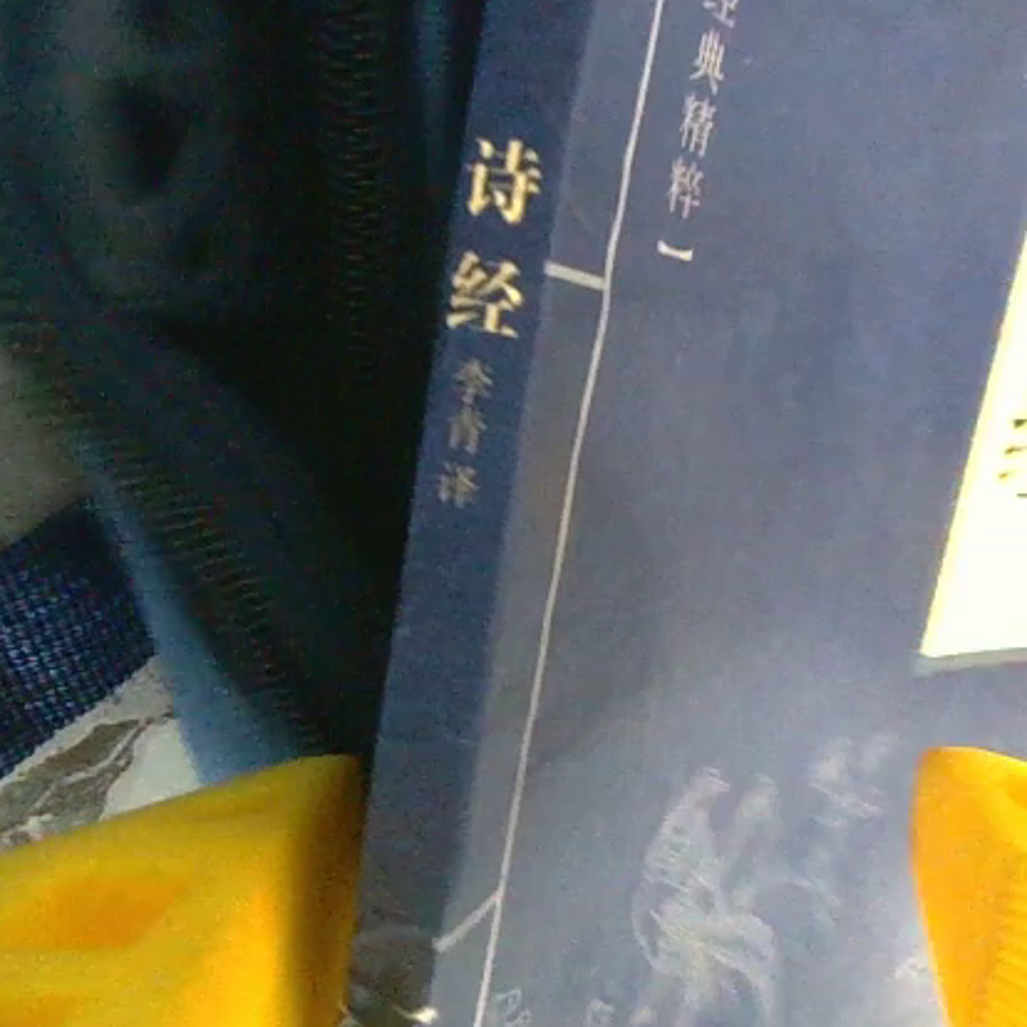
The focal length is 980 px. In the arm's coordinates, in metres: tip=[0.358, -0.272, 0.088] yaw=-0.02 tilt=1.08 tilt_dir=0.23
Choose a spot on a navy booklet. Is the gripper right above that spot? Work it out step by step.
Navy booklet: pixel (839, 122)
Spot straight below the gripper: (636, 806)
Offset right in the image ≈ 0.018 m
Offset up in the image ≈ 0.063 m
Image right, in the arm's axes = (cos(yaw), sin(yaw)) = (cos(-0.02), sin(-0.02)) = (1.000, -0.020)
Image up, in the arm's axes = (-sin(yaw), cos(yaw)) = (0.020, 1.000)
Move = offset right × image right + offset up × image up = 0.018 × (1.000, -0.020) + 0.063 × (0.020, 1.000) = (0.019, 0.063) m
Goal = tip + move = (0.358, -0.272) + (0.019, 0.063) = (0.377, -0.209) m
Distance to move = √(0.019² + 0.063²) = 0.066 m
Lined up (within 0.02 m)? 0.066 ≥ 0.02, so no
